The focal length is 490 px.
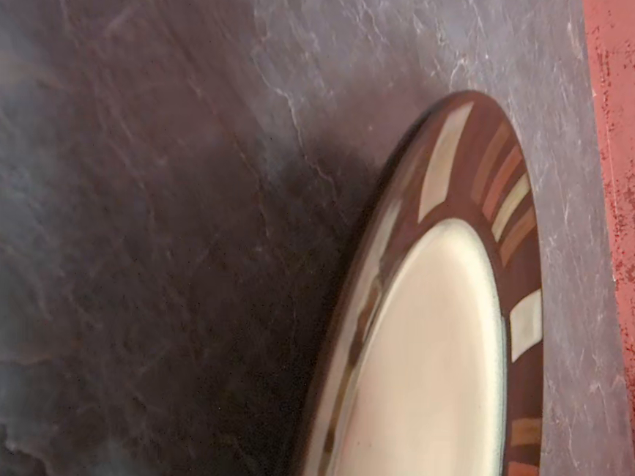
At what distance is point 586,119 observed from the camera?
0.35 metres

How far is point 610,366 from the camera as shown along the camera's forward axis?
1.337 feet

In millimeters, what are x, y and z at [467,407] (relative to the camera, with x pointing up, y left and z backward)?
(-63, -60, -195)

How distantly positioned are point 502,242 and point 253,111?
0.362ft

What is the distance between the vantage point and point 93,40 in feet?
0.34

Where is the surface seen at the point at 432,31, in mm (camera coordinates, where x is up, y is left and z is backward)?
(79, -47, -201)

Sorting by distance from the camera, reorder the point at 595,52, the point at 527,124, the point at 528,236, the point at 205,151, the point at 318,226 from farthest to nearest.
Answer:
1. the point at 595,52
2. the point at 527,124
3. the point at 528,236
4. the point at 318,226
5. the point at 205,151

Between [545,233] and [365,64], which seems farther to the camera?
[545,233]

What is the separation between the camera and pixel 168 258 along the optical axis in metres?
0.11

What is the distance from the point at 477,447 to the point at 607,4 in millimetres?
334

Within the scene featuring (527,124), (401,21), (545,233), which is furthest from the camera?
(545,233)

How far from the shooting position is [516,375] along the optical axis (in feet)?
0.73

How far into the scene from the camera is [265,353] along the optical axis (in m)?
0.13

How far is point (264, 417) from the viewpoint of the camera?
132 mm

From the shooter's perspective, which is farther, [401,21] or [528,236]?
[528,236]

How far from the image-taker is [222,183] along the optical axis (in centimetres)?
12.4

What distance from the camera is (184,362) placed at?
115 millimetres

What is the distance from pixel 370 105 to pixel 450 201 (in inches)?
1.73

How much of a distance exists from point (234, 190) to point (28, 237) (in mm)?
48

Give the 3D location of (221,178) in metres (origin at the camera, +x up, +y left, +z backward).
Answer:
(0.014, 0.024, -0.124)

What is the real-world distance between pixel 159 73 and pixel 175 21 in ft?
0.04

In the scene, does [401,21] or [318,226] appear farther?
[401,21]
